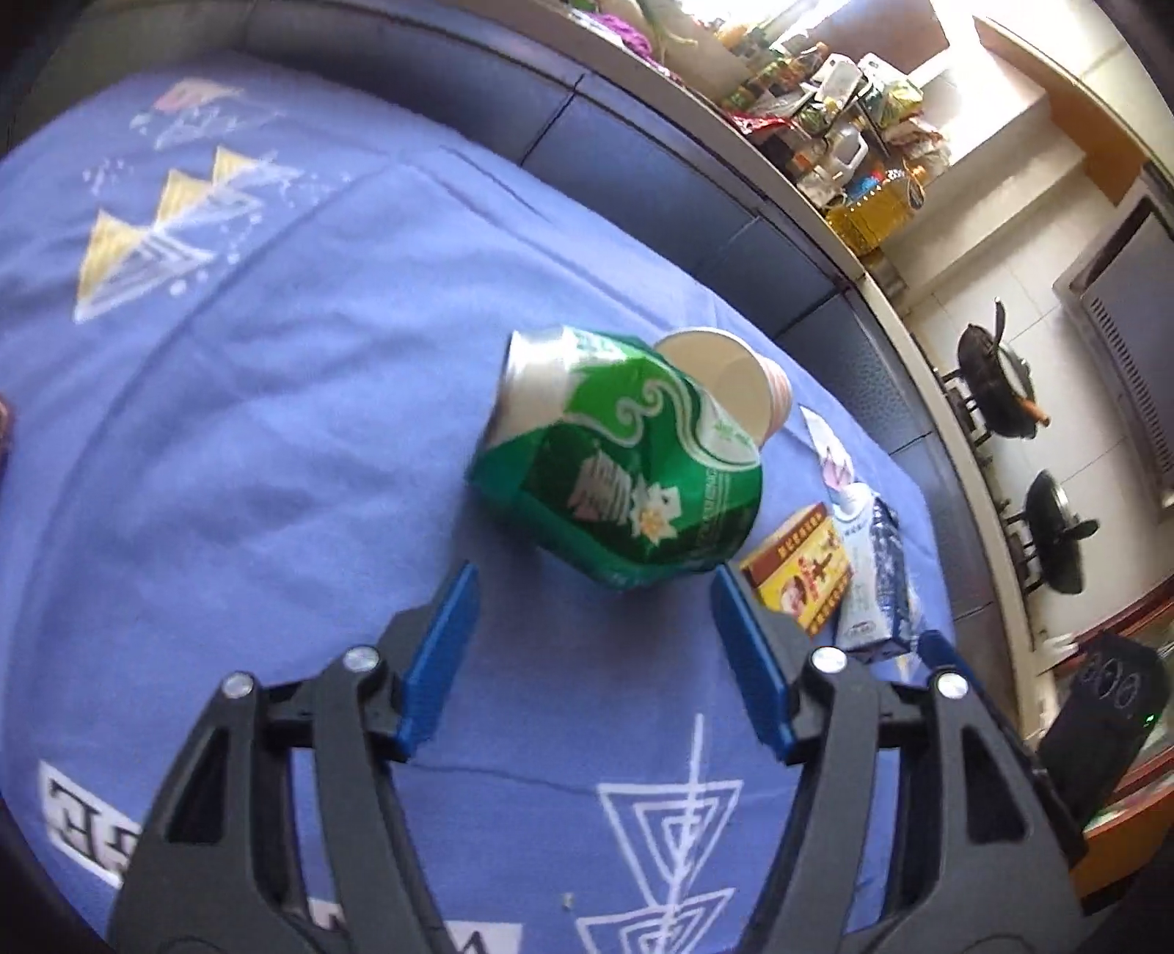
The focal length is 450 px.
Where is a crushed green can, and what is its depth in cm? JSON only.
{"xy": [624, 461], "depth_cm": 14.6}
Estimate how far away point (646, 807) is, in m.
0.144
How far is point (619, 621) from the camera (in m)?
0.177
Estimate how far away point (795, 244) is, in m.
0.718
